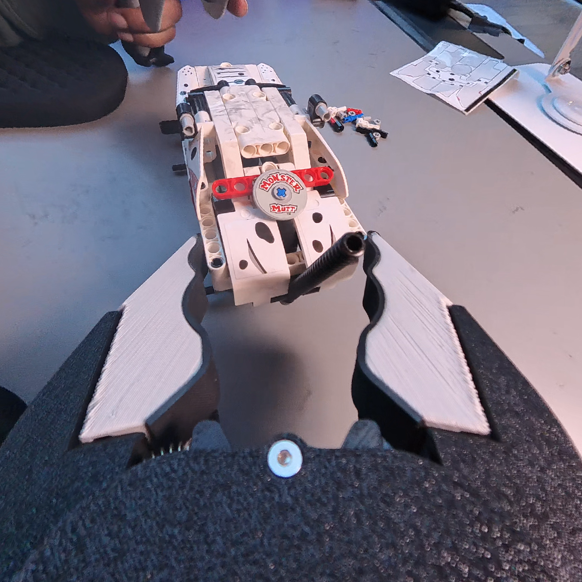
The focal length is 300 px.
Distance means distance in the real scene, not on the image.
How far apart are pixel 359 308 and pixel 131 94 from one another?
0.29m

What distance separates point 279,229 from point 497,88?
374 mm

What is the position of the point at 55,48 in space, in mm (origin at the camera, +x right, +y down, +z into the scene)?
(-222, -229, 262)

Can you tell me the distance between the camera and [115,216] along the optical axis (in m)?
0.21

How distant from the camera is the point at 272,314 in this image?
0.619 ft

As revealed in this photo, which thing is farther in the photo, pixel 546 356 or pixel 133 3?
pixel 133 3

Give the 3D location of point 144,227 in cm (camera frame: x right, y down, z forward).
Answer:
(-10.3, -4.5, 20.7)

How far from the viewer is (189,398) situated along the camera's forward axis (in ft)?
0.23

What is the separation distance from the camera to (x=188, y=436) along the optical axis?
73mm

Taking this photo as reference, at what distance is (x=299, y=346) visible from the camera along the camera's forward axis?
181mm

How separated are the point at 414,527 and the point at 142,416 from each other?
0.171 ft

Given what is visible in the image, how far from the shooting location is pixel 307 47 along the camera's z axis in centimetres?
35.4

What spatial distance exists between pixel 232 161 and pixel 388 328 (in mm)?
98

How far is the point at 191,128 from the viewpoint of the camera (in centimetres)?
13.6

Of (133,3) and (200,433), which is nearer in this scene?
(200,433)

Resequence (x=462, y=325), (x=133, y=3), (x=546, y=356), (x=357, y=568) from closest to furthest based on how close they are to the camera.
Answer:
(x=357, y=568) < (x=462, y=325) < (x=546, y=356) < (x=133, y=3)

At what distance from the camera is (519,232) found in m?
0.24

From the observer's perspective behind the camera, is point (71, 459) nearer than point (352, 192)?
Yes

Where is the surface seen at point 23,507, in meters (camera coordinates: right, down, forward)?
(-0.044, 0.035, 0.052)

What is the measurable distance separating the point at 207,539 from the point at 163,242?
188 millimetres

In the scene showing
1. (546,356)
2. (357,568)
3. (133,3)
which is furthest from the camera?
(133,3)

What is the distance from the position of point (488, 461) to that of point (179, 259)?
103 mm

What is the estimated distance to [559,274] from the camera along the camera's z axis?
22.7 centimetres
